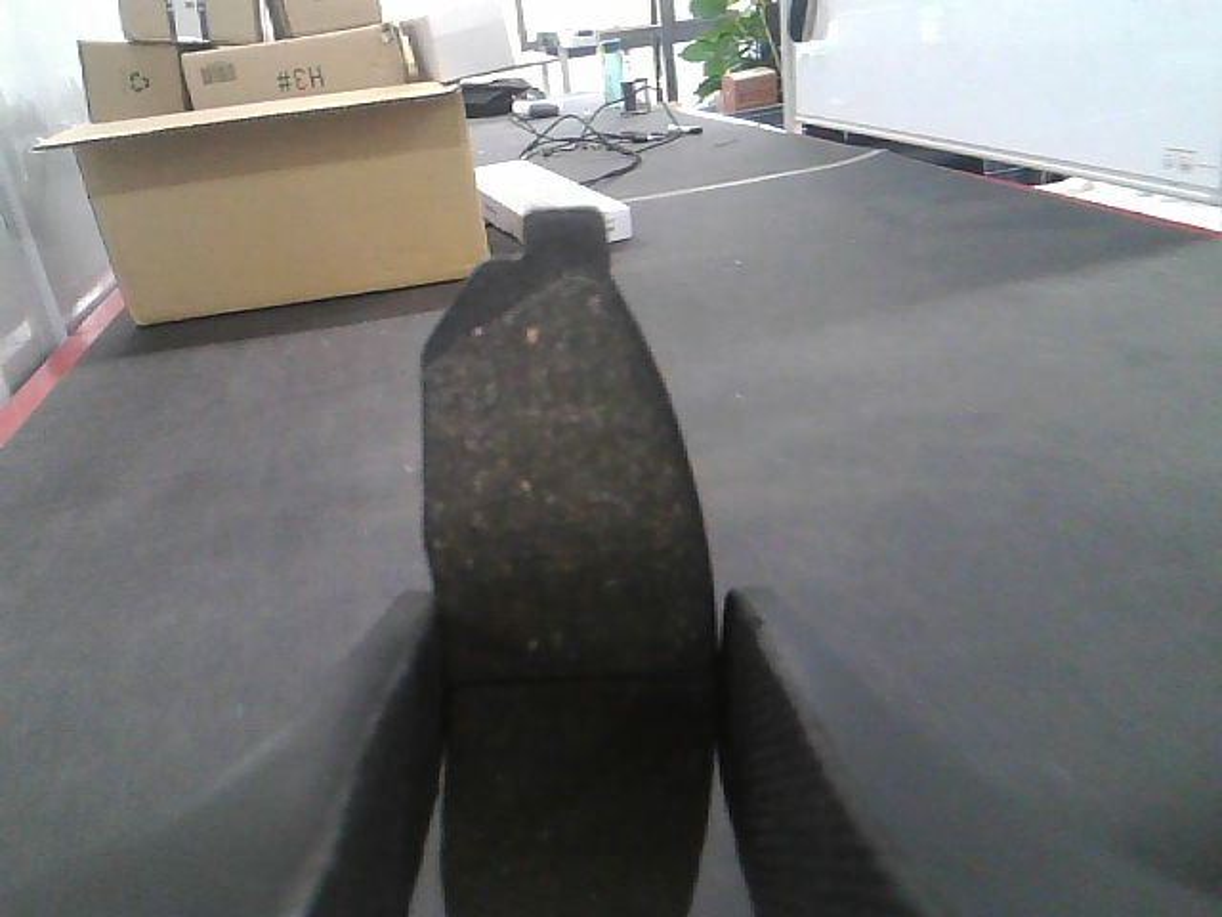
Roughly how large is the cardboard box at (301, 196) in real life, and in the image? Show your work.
Physical size ≈ 43.5 cm
Endpoints: (100, 226), (472, 172)
Apparent size = √((472 - 100)² + (226 - 172)²) = 376 px
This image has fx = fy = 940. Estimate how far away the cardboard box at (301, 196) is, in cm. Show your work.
Distance = focal length · physical size / apparent size = 940 · 43.5 / 376 = 108.8 cm
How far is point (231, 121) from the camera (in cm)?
101.9
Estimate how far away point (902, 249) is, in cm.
111.0
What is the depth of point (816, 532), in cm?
57.5
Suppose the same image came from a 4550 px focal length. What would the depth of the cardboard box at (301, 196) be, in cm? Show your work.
Distance = focal length · physical size / apparent size = 4550 · 43.5 / 376 = 526.4 cm
